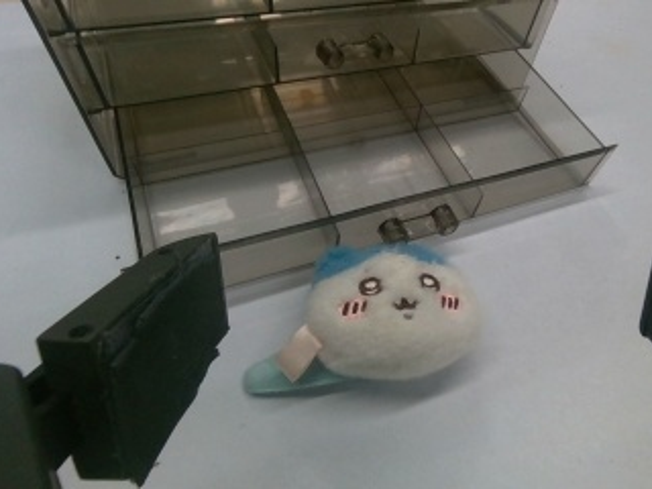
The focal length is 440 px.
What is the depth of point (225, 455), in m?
0.146
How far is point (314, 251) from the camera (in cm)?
18.6
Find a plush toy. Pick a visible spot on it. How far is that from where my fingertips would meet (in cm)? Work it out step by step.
Where the fingertips would meet: at (426, 252), depth ≈ 11.2 cm
Plush toy: at (392, 329), depth ≈ 14.6 cm
Forward = object depth - fingertip depth = 14.6 - 11.2 = 3.4 cm
Right of the fingertips ≈ -0.8 cm
Down from the fingertips ≈ 2.6 cm
Distance = √(forward² + right² + down²) = √(3.4² + (-0.8)² + 2.6²) = 4.4 cm
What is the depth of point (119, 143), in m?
0.187
